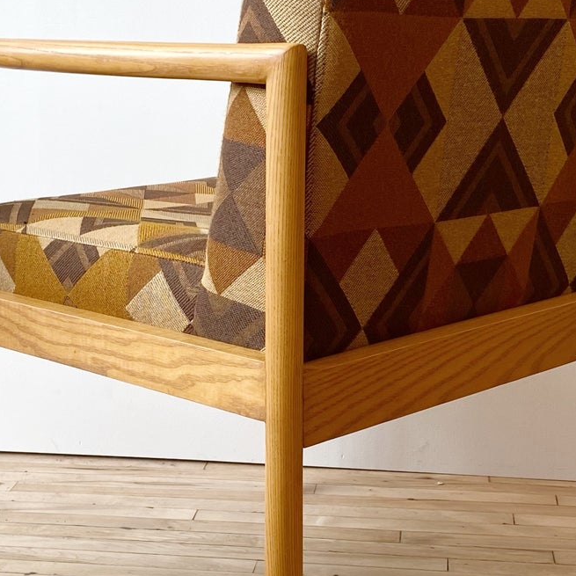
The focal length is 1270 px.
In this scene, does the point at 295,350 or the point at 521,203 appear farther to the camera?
the point at 521,203

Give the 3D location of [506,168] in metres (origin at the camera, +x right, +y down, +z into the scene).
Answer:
(0.20, -0.11, 1.16)

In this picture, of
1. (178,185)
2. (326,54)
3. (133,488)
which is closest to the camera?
(326,54)

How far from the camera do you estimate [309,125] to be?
98 centimetres

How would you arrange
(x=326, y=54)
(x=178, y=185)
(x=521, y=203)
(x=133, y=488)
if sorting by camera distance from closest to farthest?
(x=326, y=54)
(x=521, y=203)
(x=178, y=185)
(x=133, y=488)

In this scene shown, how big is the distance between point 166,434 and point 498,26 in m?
1.04

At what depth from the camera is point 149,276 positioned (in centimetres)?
113

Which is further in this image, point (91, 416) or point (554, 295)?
point (91, 416)

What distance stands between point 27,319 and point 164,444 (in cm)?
78

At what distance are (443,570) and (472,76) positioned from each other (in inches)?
28.4

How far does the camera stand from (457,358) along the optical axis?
117cm

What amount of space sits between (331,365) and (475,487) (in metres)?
0.89

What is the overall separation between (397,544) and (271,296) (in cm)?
75

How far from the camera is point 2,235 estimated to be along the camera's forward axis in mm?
1258

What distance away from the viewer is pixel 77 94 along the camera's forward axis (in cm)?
190

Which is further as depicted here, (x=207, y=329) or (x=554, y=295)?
(x=554, y=295)

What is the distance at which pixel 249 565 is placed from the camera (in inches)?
62.4

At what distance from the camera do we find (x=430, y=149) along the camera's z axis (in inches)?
42.1

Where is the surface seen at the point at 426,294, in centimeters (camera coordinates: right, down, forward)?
(12, 1, 113)

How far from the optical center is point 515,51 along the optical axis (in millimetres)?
1129

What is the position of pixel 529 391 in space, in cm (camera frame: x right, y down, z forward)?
(35, 15, 191)

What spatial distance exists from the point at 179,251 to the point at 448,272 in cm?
24

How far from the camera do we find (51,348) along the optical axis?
3.96ft
